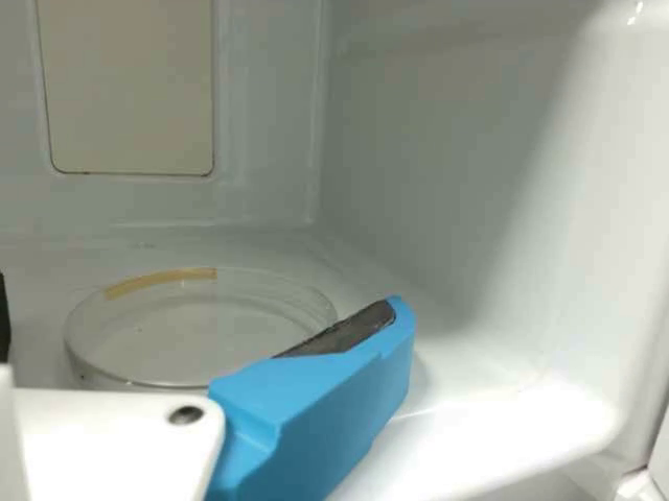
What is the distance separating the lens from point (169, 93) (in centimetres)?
29.2

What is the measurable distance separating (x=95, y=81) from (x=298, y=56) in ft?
0.41

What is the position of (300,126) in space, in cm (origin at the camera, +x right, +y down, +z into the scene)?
(-2.4, -8.6, 32.9)

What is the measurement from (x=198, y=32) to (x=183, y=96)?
0.127 feet

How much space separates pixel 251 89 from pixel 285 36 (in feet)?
0.13

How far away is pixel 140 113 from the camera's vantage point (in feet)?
0.95

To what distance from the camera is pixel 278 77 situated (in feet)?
1.03

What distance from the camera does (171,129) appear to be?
0.977ft

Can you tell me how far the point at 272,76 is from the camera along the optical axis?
312 mm

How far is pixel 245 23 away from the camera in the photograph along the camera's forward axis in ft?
0.97

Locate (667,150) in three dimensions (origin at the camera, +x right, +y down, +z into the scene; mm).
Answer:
(98, -29, 138)

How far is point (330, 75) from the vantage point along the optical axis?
32.5cm

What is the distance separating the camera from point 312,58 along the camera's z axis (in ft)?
1.04

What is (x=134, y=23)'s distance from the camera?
0.895 feet

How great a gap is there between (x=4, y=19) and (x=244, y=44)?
0.422ft

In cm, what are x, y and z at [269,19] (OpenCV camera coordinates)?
(-4.1, -14.6, 30.0)

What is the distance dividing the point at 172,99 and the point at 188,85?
1.3 cm

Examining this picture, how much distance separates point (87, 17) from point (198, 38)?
60 mm
